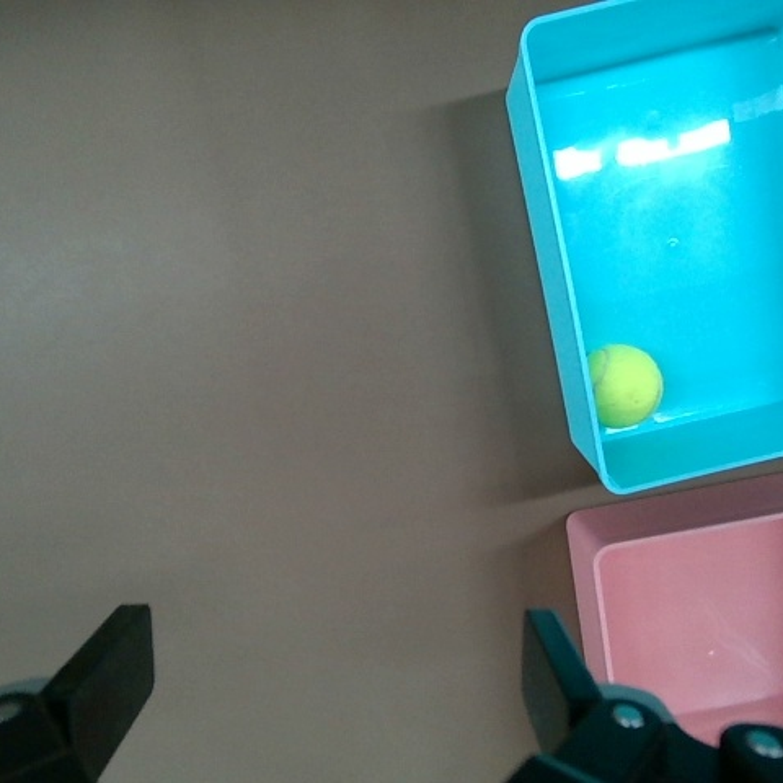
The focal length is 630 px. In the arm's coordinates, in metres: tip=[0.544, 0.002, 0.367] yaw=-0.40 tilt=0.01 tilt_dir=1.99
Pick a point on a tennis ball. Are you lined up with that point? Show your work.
Tennis ball: at (625, 374)
Going straight down, the gripper lands at: (369, 417)
Offset right in the picture ≈ 0.194 m
Offset up in the picture ≈ 0.037 m
Picture right, in the arm's axes = (cos(yaw), sin(yaw)) = (cos(-0.40), sin(-0.40)) = (0.921, -0.389)
Picture up, in the arm's axes = (-sin(yaw), cos(yaw)) = (0.389, 0.921)
Move = offset right × picture right + offset up × picture up = 0.194 × (0.921, -0.389) + 0.037 × (0.389, 0.921) = (0.193, -0.041) m
Target = tip + move = (0.544, 0.002) + (0.193, -0.041) = (0.737, -0.039) m
Length of the move = √(0.193² + (-0.041)²) = 0.197 m
Lined up (within 0.02 m)? 0.197 ≥ 0.02, so no
